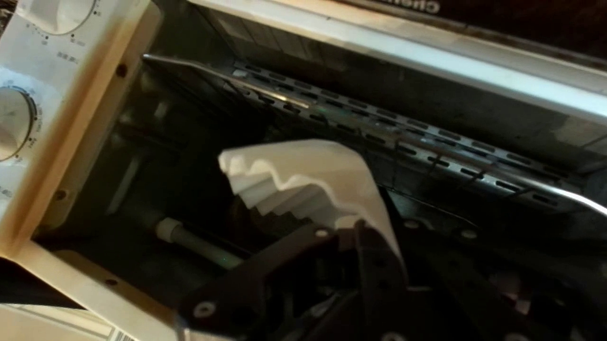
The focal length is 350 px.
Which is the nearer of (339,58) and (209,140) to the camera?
(339,58)

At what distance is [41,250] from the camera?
0.585 feet

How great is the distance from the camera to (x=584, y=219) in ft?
0.625

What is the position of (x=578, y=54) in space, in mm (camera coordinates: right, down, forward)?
(94, -41, 120)

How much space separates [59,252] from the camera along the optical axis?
0.180 metres

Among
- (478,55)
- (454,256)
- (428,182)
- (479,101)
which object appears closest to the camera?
(454,256)

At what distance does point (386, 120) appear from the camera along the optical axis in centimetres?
24.9

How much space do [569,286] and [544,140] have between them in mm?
135

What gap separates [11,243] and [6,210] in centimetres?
1.8

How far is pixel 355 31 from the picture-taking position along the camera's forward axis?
0.520 ft

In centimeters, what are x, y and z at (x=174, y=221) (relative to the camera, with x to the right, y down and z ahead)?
(-10.5, 4.0, 27.8)

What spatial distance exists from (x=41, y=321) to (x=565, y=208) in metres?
2.567

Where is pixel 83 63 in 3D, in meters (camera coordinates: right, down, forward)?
(-0.117, -0.057, 0.183)

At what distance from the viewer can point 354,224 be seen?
13.0 centimetres

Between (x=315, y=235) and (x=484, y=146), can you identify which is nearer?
(x=315, y=235)

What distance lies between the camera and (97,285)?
0.167 meters

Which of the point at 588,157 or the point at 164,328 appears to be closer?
the point at 164,328

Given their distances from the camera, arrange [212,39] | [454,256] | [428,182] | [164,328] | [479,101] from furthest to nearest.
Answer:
1. [428,182]
2. [212,39]
3. [479,101]
4. [454,256]
5. [164,328]

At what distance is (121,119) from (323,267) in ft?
0.514

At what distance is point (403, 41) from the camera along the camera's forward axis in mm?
152

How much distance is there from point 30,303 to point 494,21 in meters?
0.262

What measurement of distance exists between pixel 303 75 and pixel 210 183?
0.429ft

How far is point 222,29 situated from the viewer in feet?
0.821
